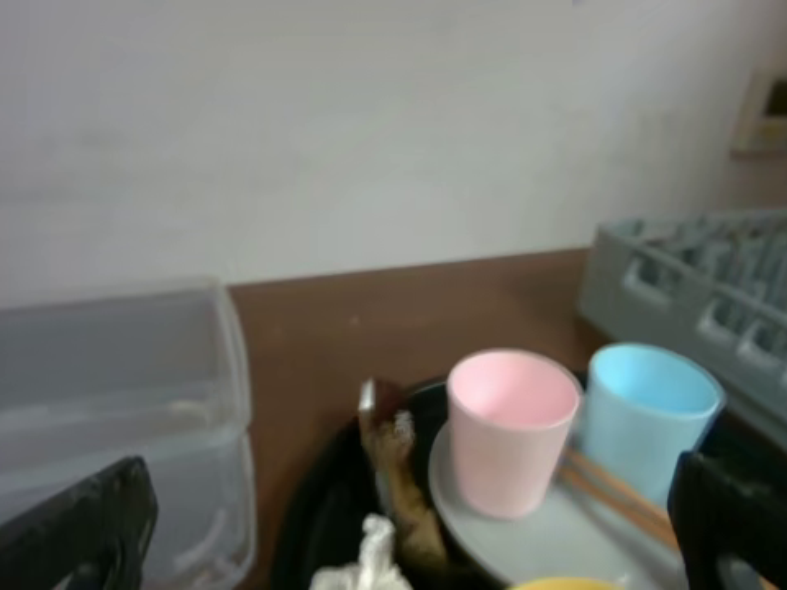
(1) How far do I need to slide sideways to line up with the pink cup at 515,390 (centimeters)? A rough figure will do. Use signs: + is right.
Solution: 7
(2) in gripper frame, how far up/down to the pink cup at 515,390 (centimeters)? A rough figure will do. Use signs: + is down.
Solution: 14
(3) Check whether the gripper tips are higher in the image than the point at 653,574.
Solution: yes
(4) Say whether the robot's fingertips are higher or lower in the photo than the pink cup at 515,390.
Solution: lower
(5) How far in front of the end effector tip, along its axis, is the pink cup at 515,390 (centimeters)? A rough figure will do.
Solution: 21
